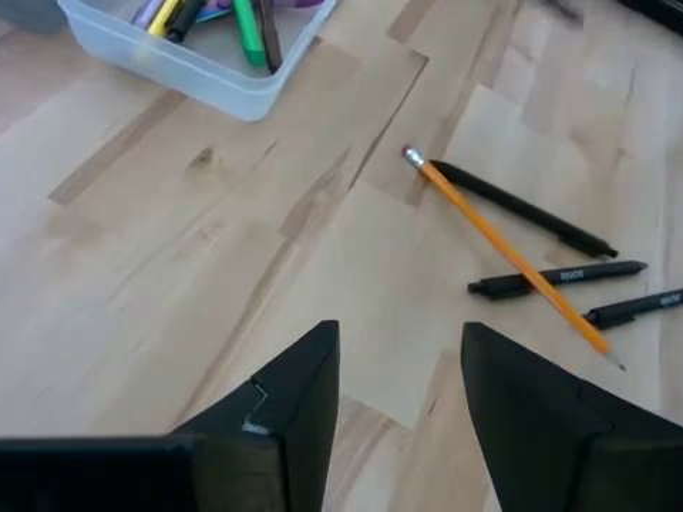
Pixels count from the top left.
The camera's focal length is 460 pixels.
1. Let me know the depth of point column 475, row 80.
380 millimetres
2. Range to the orange pencil seen at column 512, row 256?
277 millimetres
3. How far off is point column 660, row 339 from whoever took this picture?
289 millimetres
